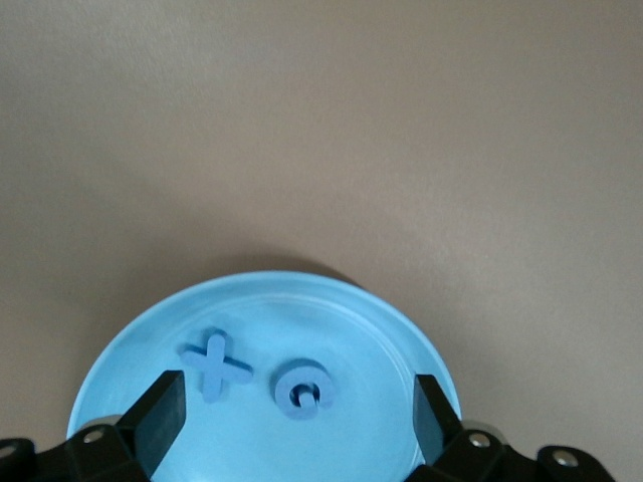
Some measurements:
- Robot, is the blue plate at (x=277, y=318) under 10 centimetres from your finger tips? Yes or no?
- Yes.
